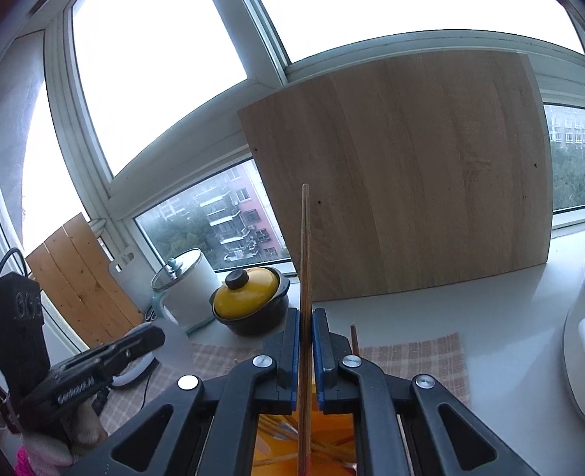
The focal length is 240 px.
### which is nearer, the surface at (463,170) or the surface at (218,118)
surface at (463,170)

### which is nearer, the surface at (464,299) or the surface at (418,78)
surface at (418,78)

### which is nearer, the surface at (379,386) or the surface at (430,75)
surface at (379,386)

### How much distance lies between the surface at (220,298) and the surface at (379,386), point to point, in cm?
45.9

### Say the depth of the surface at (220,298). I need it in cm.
47.8

